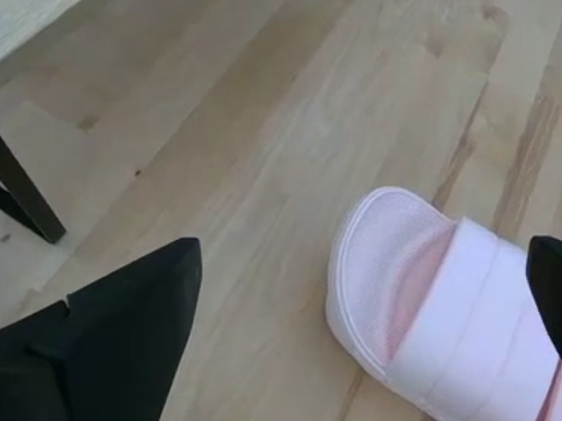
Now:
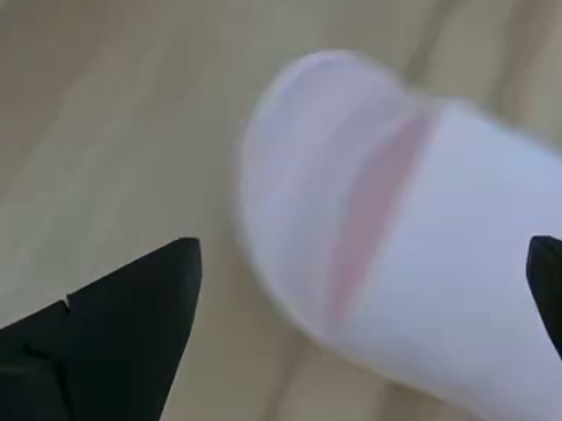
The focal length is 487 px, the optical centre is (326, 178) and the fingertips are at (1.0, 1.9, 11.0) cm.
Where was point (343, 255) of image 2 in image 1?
[395, 320]
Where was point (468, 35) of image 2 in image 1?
[479, 174]
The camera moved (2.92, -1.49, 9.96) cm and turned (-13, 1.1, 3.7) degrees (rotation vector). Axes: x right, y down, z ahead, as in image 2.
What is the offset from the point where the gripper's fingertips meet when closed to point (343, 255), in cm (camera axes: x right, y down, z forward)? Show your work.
Same point in image 1: (395, 320)
Lens distortion: small
Without the rotation = (395, 320) rotated by (13, -1.1, -3.7) degrees = (388, 201)
Disparity in y = 201 - 255 = -54 px
Pixels from centre = 201 - 178 = 23 px
Depth = (focal length * move down - pixels from centre * move ahead) / disparity = (487 * (-1.49) - 23 * 9.96) / (-54) = (-725.63 - 229.08) / (-54) = -954.71 / (-54) = 17.7 cm
Right of the camera = (x - centre x) * depth / focal length = (343 - 326) * 17.7 / 487 = 0.6 cm
Down from the camera = (y - centre y) * depth / focal length = (255 - 178) * 17.7 / 487 = 2.8 cm
From the fingertips = (right, down, depth) - fingertips = (0.6, 2.8, 17.7) - (1.0, 1.9, 11.0) = (-0.4, 0.9, 6.7) cm
Between the fingers? no
